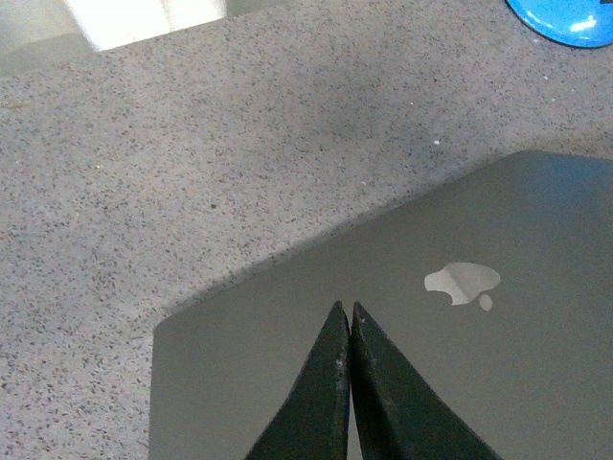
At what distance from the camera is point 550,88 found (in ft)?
1.109

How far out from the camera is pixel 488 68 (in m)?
0.338

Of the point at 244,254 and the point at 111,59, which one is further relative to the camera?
the point at 111,59

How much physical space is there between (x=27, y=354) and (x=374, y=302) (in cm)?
21.6

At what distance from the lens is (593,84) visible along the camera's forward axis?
344mm

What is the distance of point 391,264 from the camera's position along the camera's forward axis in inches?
10.41

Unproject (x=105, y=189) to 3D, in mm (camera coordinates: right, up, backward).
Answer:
(-140, 33, -266)

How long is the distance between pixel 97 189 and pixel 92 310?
0.084 m

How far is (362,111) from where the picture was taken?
0.309 metres

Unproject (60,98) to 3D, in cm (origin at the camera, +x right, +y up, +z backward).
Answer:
(-18.5, 10.4, -28.5)

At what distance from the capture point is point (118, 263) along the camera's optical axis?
0.250 m

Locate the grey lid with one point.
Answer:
(498, 383)

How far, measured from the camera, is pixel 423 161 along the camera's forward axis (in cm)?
30.1

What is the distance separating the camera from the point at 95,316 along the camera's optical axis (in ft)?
0.779

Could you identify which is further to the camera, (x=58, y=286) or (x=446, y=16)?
(x=446, y=16)

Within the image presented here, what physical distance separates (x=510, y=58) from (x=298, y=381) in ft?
1.251

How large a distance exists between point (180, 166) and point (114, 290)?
0.320 ft

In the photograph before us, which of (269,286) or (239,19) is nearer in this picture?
(269,286)
